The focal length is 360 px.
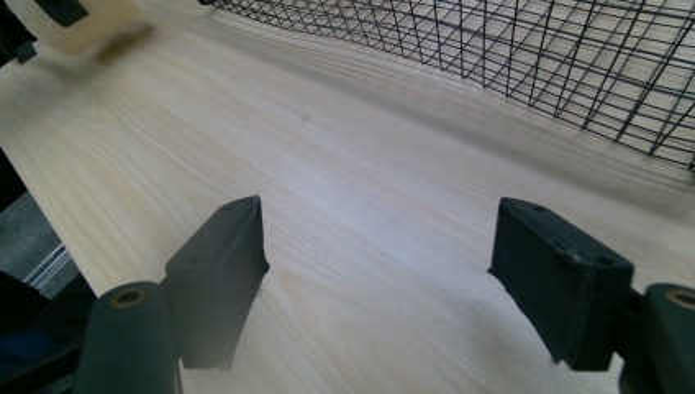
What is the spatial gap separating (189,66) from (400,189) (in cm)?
21.5

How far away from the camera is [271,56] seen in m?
0.261

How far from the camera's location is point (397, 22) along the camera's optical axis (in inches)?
9.44

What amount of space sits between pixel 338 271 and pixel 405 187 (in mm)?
52

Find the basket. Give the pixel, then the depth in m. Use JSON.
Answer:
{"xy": [525, 58], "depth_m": 0.194}

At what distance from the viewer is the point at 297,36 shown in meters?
0.264

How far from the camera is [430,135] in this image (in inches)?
7.30

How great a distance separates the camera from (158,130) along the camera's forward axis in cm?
25.5

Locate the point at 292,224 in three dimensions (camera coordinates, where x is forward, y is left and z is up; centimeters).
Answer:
(18.2, 2.8, -1.4)

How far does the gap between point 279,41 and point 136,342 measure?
0.836ft

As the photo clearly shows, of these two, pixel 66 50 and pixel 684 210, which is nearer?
pixel 684 210

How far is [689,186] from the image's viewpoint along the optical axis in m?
0.138

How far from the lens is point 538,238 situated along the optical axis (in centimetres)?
8.2

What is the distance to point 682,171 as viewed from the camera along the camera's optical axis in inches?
5.59

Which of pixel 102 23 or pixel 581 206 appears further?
pixel 102 23

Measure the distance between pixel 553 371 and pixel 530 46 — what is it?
165mm

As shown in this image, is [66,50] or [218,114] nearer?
[218,114]

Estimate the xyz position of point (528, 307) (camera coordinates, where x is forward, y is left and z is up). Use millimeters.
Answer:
(89, -46, -28)
